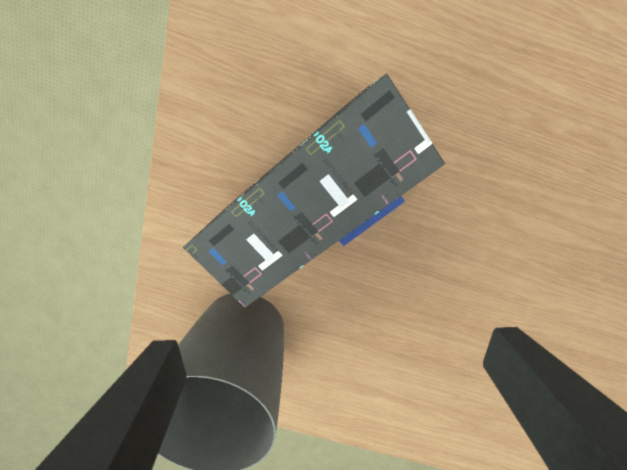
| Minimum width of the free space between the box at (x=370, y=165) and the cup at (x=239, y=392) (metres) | 0.042 |
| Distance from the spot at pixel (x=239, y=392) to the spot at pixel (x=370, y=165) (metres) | 0.246 |
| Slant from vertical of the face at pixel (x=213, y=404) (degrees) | 4 |
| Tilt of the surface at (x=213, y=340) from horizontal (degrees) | 87 |
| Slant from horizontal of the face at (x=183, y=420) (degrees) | 88 |
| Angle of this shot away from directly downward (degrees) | 22 |
